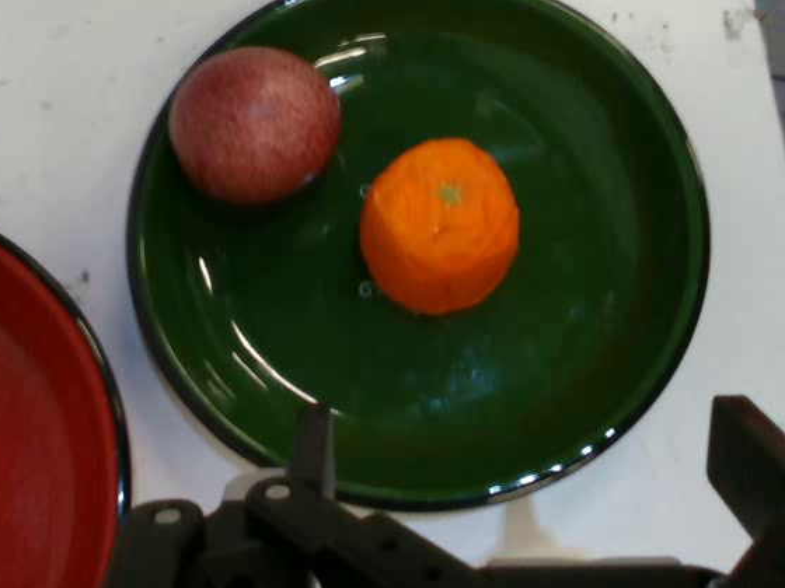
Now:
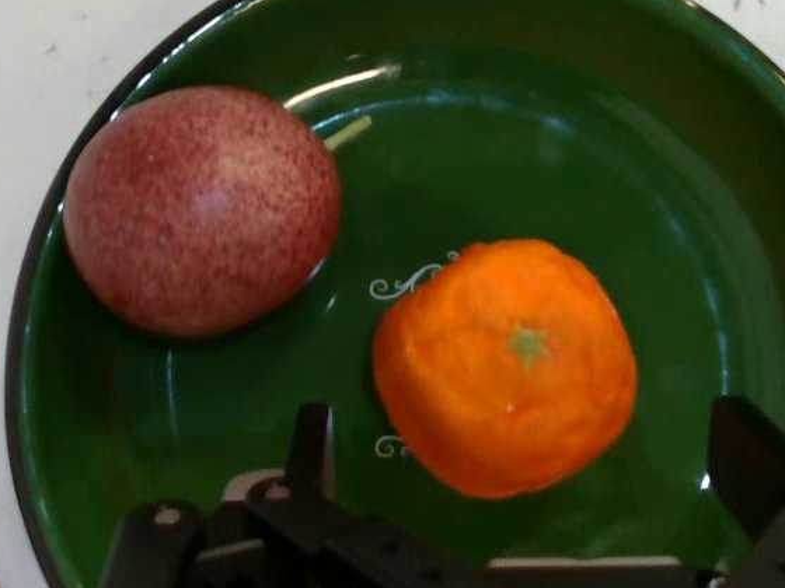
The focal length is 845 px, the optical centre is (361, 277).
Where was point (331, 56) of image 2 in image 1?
[340, 43]
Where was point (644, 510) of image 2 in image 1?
[537, 333]
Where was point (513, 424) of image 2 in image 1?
[438, 240]
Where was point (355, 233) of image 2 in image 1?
[351, 155]
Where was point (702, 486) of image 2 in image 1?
[576, 314]
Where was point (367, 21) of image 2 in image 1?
[364, 20]
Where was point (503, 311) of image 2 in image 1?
[434, 175]
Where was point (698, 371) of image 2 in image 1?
[577, 248]
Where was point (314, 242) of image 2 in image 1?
[321, 137]
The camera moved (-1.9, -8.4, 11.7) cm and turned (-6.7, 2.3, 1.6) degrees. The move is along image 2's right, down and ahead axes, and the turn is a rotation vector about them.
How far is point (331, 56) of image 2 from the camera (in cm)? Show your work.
In image 1: (340, 43)
Lens distortion: small
Without the rotation = (340, 43) rotated by (6.7, -2.3, -1.6) degrees = (296, -67)
Disparity in y = -67 − 56 = -123 px
Pixels from centre = -67 − 277 = -344 px
Depth = (focal length × move down − pixels from centre × move ahead) / disparity = (845 × (-8.4) − (-344) × 11.7) / (-123) = (-7098 − (-4024.8)) / (-123) = -3073.2 / (-123) = 25.0 cm
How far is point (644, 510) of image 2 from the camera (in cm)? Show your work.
In image 1: (537, 333)
Lens distortion: small
Without the rotation = (537, 333) rotated by (6.7, -2.3, -1.6) degrees = (502, 230)
Disparity in y = 230 − 510 = -280 px
Pixels from centre = 230 − 277 = -47 px
Depth = (focal length × move down − pixels from centre × move ahead) / disparity = (845 × (-8.4) − (-47) × 11.7) / (-280) = (-7098 − (-549.9)) / (-280) = -6548.1 / (-280) = 23.4 cm
